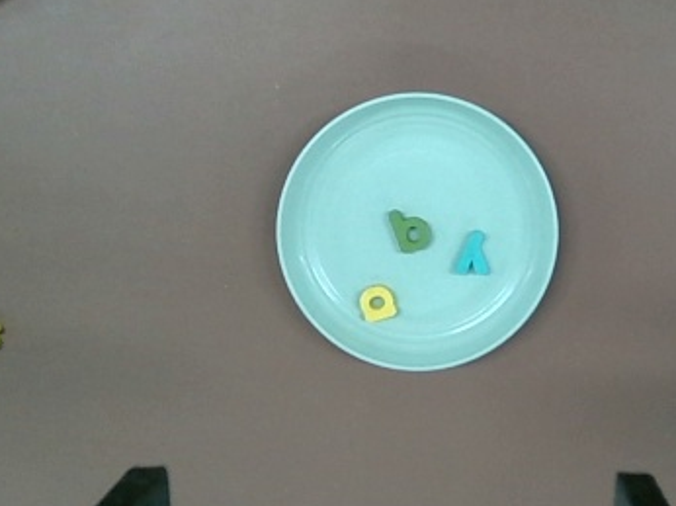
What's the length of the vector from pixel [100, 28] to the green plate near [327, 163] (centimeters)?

Straight line: 19.3 centimeters.

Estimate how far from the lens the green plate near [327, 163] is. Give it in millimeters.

Somewhere near 546 millimeters.

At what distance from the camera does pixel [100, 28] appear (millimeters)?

That's 569 millimeters.

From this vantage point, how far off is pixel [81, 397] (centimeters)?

About 62.5 centimeters from the camera.

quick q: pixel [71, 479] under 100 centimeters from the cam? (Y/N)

Y.

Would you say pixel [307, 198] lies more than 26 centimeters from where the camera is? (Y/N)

Y.

